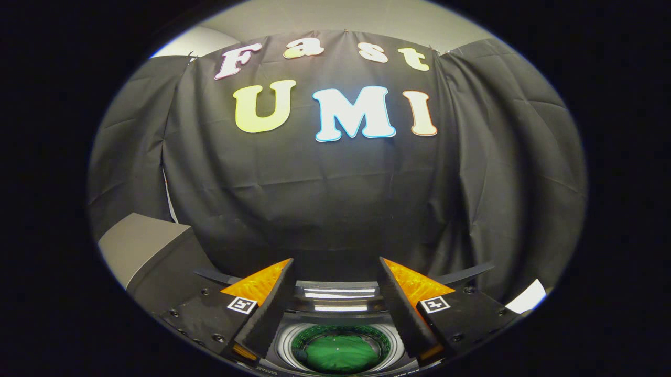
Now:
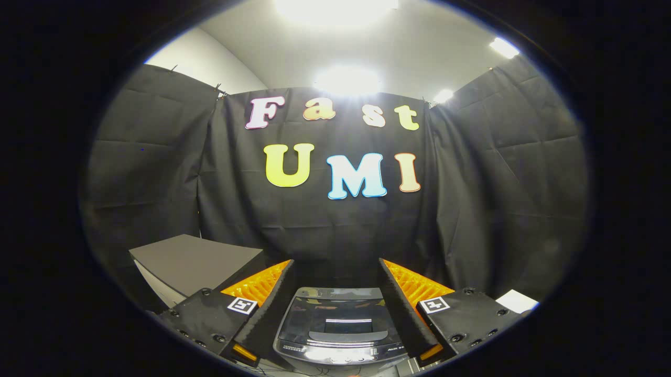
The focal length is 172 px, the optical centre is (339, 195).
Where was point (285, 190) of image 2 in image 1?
[259, 137]
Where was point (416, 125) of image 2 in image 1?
[426, 67]
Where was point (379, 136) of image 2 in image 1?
[382, 72]
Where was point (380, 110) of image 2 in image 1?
[380, 48]
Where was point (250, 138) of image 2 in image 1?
[219, 88]
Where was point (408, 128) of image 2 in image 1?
[416, 67]
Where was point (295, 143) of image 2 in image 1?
[272, 82]
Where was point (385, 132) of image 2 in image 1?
[388, 68]
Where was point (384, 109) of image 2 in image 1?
[385, 48]
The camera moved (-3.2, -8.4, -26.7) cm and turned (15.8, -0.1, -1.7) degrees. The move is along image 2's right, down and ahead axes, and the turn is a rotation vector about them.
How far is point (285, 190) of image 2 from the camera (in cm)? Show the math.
Match in image 1: (259, 137)
Lens distortion: too large to triangulate
Estimated depth ≈ 103.1 cm
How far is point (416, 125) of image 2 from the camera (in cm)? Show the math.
Match in image 1: (426, 67)
Lens distortion: too large to triangulate
Estimated depth ≈ 117.1 cm
